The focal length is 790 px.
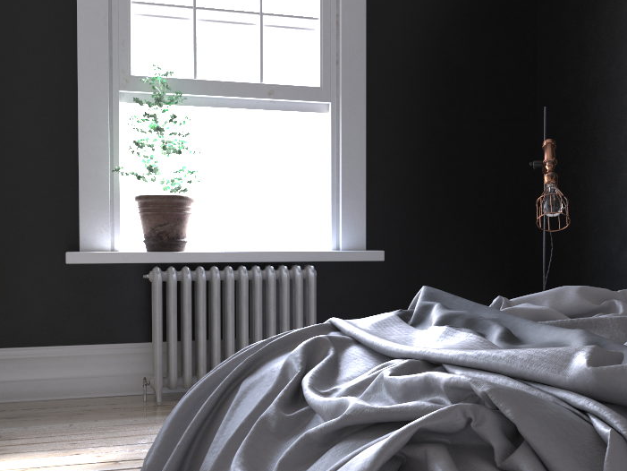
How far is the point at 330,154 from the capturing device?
5.35 m

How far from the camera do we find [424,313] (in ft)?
8.45

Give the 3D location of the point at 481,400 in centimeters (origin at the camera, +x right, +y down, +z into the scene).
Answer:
(31, 31, 144)

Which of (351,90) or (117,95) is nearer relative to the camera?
(117,95)

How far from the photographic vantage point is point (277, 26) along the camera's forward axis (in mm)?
5269

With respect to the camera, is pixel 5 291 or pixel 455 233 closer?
pixel 5 291

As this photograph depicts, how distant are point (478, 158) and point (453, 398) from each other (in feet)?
14.7

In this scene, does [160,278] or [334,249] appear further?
[334,249]

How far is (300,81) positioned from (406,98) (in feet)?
2.61

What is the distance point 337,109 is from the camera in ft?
17.6

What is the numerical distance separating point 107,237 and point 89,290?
0.37 metres

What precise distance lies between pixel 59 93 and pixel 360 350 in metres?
3.41

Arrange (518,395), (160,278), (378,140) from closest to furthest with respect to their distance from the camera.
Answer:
(518,395) < (160,278) < (378,140)

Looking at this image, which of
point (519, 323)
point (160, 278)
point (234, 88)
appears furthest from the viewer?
point (234, 88)

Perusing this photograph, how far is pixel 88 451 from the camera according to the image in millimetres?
3712

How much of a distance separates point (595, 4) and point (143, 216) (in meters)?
3.22

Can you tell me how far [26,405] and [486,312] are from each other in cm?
329

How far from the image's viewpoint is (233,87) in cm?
516

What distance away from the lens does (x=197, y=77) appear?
5128 millimetres

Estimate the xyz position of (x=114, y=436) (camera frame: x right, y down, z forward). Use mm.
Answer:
(-994, 1008, 3990)

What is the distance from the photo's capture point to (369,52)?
5.53 m

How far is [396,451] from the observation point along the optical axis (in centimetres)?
134

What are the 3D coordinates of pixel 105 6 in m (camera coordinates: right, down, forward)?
(-1.26, -1.38, 4.93)
